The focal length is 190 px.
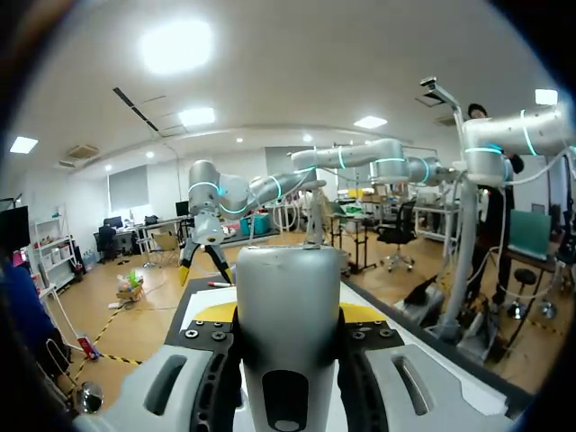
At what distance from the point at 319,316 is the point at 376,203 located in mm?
4552

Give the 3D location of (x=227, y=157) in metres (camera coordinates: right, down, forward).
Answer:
(-1.812, -1.812, 4.846)

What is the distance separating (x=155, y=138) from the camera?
2905 mm

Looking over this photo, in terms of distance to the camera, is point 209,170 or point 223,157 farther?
point 223,157

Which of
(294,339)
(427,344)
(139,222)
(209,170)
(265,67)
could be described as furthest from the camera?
(139,222)

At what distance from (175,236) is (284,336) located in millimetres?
3692

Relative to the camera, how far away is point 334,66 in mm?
1695

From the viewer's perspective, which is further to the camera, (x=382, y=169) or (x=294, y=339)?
(x=382, y=169)

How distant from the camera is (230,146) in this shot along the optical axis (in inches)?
182.03

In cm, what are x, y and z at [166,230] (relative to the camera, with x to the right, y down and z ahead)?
(-342.6, 20.4, 434.0)

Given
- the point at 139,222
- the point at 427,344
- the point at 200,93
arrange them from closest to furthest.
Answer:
the point at 427,344
the point at 200,93
the point at 139,222

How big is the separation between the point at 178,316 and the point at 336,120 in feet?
14.14

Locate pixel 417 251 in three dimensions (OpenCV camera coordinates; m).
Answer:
(2.106, 0.478, 2.709)

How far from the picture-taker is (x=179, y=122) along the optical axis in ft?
8.70

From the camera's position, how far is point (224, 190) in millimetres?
577

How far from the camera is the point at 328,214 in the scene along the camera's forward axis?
2.73 m

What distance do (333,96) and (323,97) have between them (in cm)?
16.6

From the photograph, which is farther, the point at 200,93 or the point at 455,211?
the point at 455,211

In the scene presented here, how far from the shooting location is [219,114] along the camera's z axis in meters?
2.82

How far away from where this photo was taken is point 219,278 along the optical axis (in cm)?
83.1

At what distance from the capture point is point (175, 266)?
10.203 feet

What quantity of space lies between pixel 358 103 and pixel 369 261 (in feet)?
8.96

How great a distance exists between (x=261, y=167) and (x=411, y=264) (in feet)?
14.82
